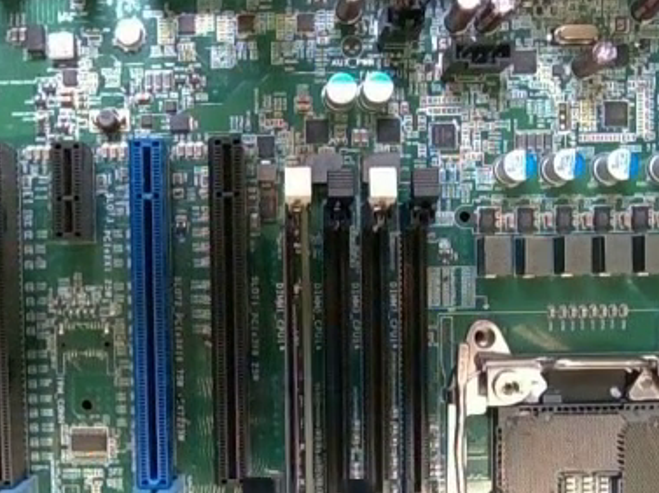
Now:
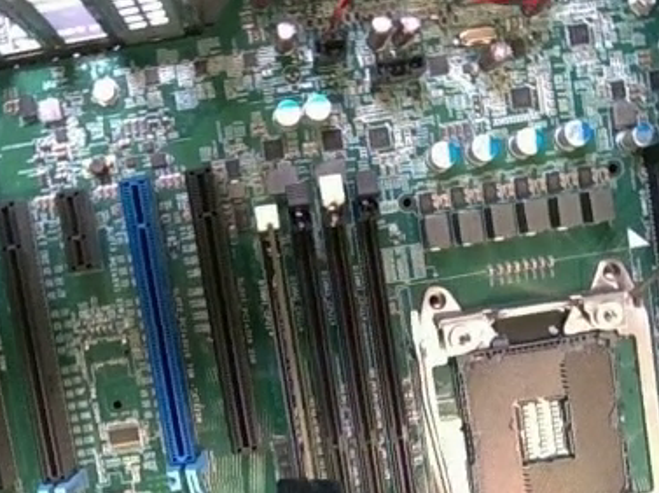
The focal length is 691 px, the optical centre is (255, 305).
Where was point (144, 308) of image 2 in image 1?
[136, 295]
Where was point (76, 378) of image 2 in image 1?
[42, 366]
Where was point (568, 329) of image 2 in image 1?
[635, 394]
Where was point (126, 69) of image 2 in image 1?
[158, 11]
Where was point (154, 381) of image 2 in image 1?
[135, 384]
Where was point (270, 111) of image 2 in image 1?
[319, 85]
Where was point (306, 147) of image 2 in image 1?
[356, 134]
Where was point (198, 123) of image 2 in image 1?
[233, 87]
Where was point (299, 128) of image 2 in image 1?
[352, 110]
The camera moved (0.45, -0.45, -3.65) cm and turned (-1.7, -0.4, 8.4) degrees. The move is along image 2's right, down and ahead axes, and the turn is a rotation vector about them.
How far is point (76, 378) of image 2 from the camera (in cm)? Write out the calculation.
In image 1: (42, 366)
Lens distortion: small
Without the rotation = (42, 366) rotated by (1.7, 0.4, -8.4) degrees = (57, 375)
Parallax in x = 57 − 76 = -19 px
Pixels from centre = 57 − 255 = -198 px
Depth = (focal length × move right − pixels from centre × move ahead) ÷ parallax = (691 × 0.45 − (-198) × (-3.65)) ÷ (-19) = (310.95 − 722.7) ÷ (-19) = -411.75 ÷ (-19) = 21.7 cm
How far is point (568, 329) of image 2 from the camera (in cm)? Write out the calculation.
In image 1: (635, 394)
Lens distortion: small
Without the rotation = (635, 394) rotated by (1.7, 0.4, -8.4) degrees = (648, 317)
Parallax in x = 648 − 568 = 80 px
Pixels from centre = 648 − 255 = 393 px
Depth = (focal length × move right − pixels from centre × move ahead) ÷ parallax = (691 × 0.45 − 393 × (-3.65)) ÷ 80 = (310.95 − (-1434.45)) ÷ 80 = 1745.4 ÷ 80 = 21.8 cm
